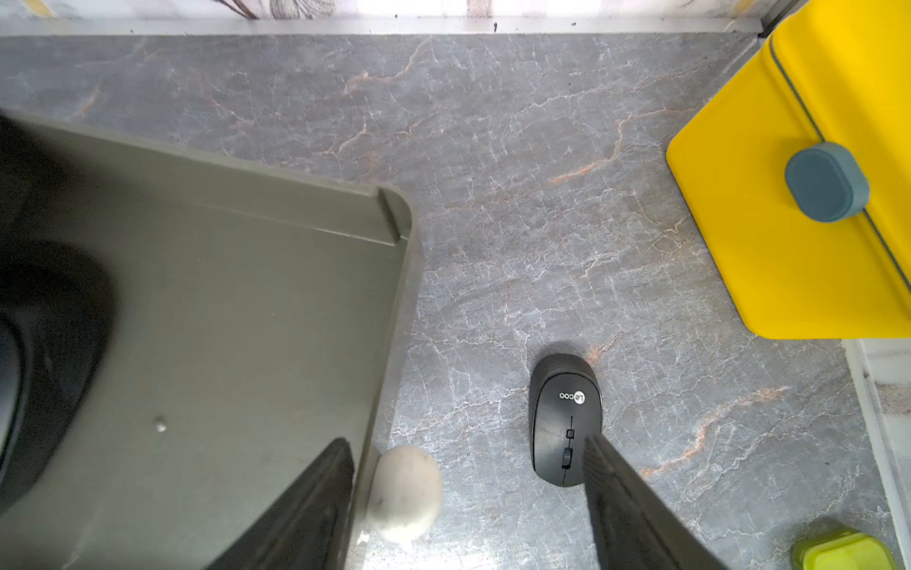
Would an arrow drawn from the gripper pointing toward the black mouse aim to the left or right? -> right
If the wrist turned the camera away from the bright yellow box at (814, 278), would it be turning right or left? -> left
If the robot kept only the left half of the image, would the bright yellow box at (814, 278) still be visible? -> no
